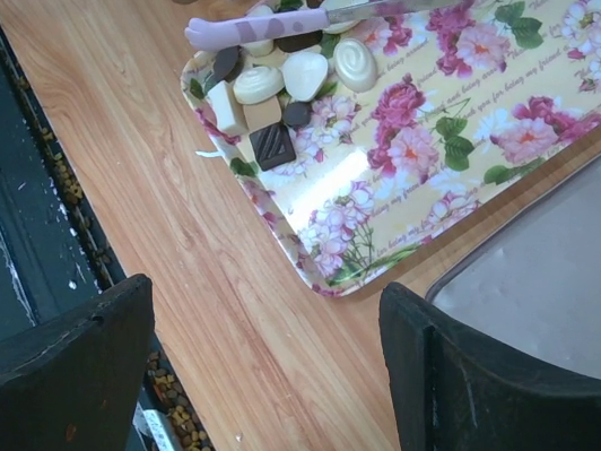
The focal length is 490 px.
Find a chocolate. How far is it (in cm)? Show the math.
Pixel: (304, 72)
Endpoints: (301, 51), (311, 99)
Apparent span = √((311 − 301)² + (99 − 51)²) = 49 px
Physical span ≈ 3.4 cm
Distance from the camera = focal length × physical span / apparent span = 490 × 3.4 / 49 = 34.0 cm
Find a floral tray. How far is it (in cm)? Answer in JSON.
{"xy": [533, 109], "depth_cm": 29.8}
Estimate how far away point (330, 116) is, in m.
0.34
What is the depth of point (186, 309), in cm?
35.0
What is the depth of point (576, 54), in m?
0.29
